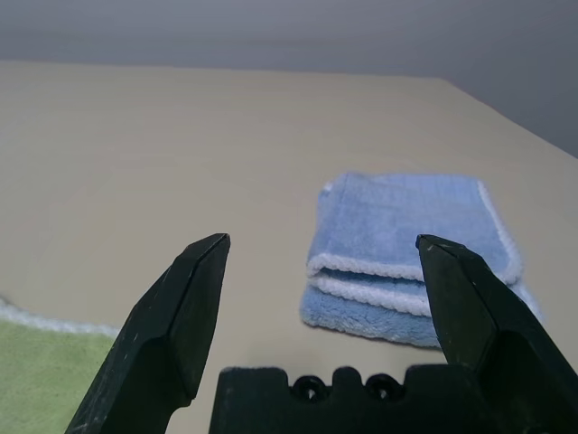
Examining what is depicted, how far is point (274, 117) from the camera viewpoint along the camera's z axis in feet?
1.969

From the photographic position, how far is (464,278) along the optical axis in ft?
0.310

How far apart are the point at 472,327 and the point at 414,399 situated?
35 millimetres

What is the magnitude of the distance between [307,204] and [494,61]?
2.674ft

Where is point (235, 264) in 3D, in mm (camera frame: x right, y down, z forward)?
(-37, 34, 274)

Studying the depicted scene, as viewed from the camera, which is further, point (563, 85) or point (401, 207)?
point (563, 85)

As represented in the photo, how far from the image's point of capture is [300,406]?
2.39 inches

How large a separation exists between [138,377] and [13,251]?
0.268 m

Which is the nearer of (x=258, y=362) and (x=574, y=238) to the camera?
(x=258, y=362)

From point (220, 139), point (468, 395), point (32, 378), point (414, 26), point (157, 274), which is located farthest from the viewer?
point (414, 26)

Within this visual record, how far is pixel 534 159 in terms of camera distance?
0.512 m

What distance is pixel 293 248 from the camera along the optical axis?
29.6cm

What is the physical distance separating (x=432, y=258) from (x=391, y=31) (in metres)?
0.867

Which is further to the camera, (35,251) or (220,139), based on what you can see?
(220,139)

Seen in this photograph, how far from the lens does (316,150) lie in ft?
1.601

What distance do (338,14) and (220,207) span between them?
2.186 feet

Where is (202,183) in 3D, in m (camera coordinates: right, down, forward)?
(-0.088, -0.040, 0.388)

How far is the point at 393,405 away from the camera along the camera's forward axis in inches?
2.43

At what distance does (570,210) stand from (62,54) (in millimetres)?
1020

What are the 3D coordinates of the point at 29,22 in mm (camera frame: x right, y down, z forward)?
(-571, -445, 790)

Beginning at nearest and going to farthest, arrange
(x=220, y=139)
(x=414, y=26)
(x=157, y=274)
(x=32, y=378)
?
(x=32, y=378)
(x=157, y=274)
(x=220, y=139)
(x=414, y=26)

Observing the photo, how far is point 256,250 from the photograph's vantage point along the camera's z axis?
11.40 inches

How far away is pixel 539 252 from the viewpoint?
311 millimetres
